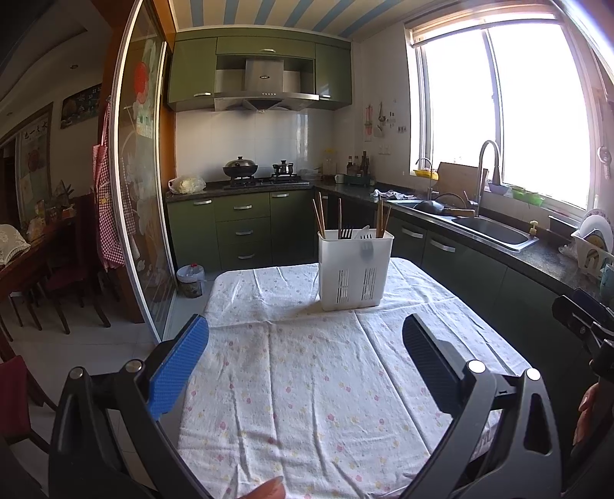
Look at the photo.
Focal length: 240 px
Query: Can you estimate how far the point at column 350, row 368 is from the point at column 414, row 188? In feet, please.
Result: 5.4 ft
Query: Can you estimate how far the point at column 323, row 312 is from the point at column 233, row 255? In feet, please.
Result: 5.5 ft
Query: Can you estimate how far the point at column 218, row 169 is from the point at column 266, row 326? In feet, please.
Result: 7.1 ft
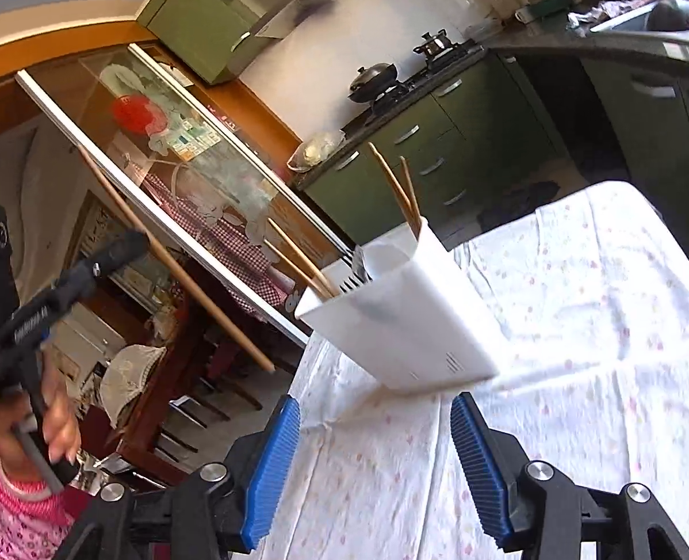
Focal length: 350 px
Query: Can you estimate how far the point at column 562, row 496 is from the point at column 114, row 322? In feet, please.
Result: 16.2 ft
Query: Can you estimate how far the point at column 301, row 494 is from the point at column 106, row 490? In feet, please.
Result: 1.2 ft
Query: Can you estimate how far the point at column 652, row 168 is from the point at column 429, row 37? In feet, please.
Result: 4.8 ft
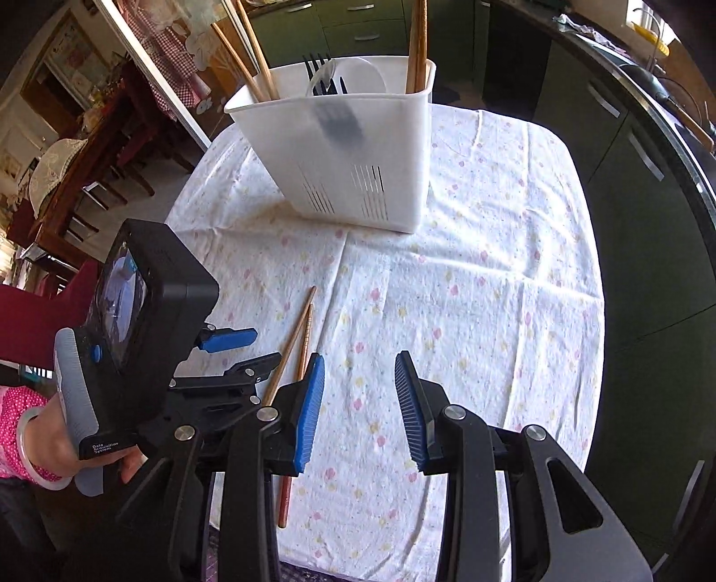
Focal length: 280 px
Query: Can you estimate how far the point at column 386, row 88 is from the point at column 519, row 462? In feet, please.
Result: 0.7 ft
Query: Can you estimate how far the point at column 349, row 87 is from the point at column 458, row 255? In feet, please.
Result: 0.6 ft
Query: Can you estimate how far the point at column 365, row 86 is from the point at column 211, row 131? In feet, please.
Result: 3.9 ft
